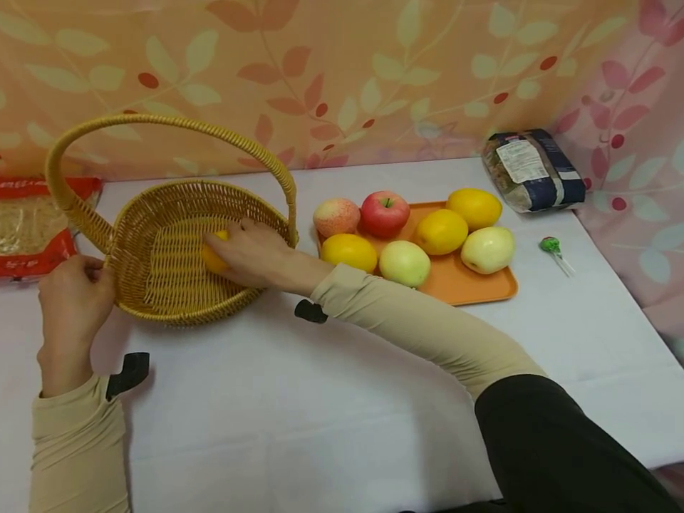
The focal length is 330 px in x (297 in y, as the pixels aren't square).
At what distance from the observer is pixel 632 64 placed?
0.544 meters

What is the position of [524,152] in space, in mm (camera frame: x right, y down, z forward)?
(345, -219, 653)

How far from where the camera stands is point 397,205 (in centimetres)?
54.1

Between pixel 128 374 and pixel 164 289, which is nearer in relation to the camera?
pixel 128 374

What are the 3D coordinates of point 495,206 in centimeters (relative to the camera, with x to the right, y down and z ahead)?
(25.0, -9.0, 56.0)

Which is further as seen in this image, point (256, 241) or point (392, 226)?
point (392, 226)

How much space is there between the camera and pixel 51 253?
0.466m

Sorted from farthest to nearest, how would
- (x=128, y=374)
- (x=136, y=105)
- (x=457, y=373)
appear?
(x=136, y=105) → (x=128, y=374) → (x=457, y=373)

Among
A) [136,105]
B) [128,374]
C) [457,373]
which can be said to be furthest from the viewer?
[136,105]

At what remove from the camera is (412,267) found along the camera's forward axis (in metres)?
0.476

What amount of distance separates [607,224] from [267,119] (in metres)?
0.618

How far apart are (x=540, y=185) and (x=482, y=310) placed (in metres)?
0.288

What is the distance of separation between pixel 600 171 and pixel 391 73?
41.8cm

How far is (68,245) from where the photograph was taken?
18.44 inches

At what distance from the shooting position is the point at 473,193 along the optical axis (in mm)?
570

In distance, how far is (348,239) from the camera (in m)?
0.492

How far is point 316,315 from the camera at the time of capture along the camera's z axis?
1.289 ft

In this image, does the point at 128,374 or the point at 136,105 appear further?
the point at 136,105

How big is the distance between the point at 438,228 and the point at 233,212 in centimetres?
33.3

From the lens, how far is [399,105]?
0.577 m

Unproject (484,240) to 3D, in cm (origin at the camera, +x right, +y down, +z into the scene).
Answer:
(21.7, -2.8, 52.5)

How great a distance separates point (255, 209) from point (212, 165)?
16.5 cm

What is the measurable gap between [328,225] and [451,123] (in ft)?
1.130
